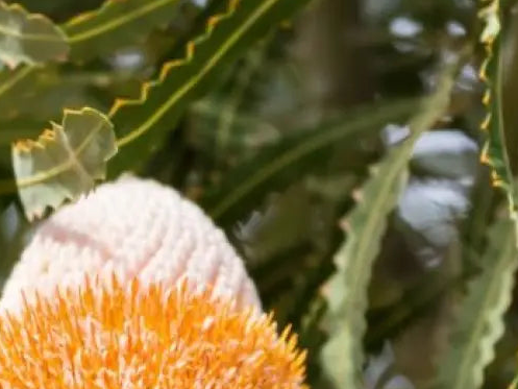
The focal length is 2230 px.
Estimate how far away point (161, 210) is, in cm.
48.3
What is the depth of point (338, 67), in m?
0.70
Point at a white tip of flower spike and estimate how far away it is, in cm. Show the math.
Pixel: (127, 245)
Edge pixels: (23, 251), (229, 243)
Size in the image = √((229 − 23)² + (251 − 243)²) = 206 px
Actual size ≈ 4.4 cm
Distance = focal length × actual size / size in the image = 2230 × 4.4 / 206 = 47.6 cm
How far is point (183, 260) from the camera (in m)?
0.47
